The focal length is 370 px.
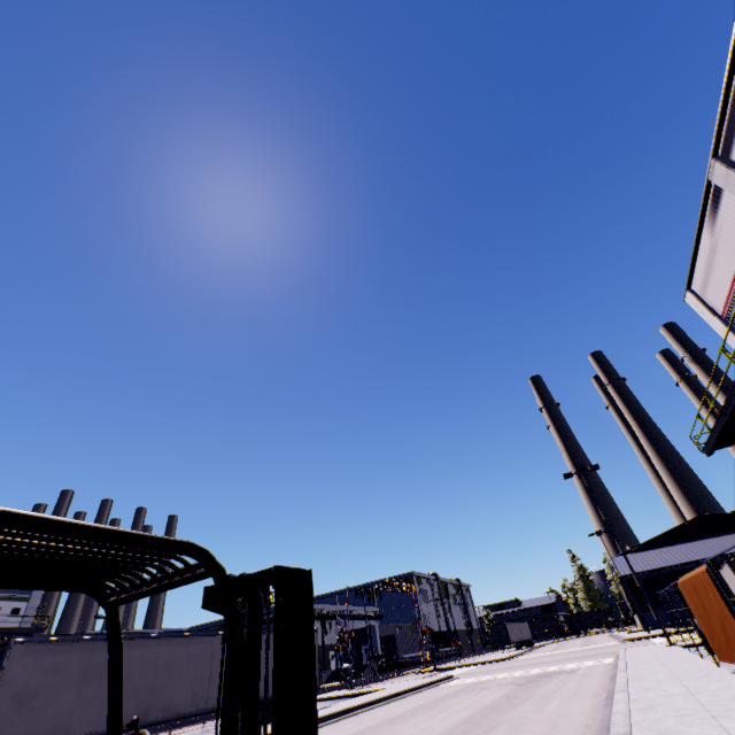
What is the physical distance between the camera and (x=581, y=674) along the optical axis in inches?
664

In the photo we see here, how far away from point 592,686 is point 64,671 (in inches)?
714

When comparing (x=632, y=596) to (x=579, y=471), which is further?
(x=632, y=596)

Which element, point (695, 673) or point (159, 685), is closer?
point (695, 673)

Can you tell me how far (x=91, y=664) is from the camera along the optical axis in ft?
41.9

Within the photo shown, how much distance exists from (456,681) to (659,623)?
12895mm

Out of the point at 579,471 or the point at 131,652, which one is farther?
the point at 579,471

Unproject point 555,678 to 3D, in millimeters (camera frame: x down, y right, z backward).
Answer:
(14582, 8814, -17250)

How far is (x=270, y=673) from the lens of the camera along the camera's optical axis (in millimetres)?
18328

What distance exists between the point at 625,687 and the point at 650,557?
47202mm

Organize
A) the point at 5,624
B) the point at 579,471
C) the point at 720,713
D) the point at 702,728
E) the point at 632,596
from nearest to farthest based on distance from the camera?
the point at 702,728, the point at 720,713, the point at 579,471, the point at 5,624, the point at 632,596

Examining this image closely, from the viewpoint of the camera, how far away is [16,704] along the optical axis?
11.0 m

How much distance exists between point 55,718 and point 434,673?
123 ft

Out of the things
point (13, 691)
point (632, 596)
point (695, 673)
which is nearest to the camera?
point (695, 673)

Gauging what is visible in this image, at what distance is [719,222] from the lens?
15.8 metres

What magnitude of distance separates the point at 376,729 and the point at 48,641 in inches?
438

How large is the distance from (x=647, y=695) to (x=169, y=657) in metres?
16.4

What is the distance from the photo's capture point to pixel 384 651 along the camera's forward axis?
50.3 metres

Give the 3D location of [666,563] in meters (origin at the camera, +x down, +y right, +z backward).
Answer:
(22.44, 34.29, -42.12)

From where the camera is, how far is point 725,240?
52.5 feet

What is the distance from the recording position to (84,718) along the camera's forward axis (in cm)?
1207

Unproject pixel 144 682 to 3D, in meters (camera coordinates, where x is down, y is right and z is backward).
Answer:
(11.86, -8.40, -13.83)

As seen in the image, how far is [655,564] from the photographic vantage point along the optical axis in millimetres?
42812
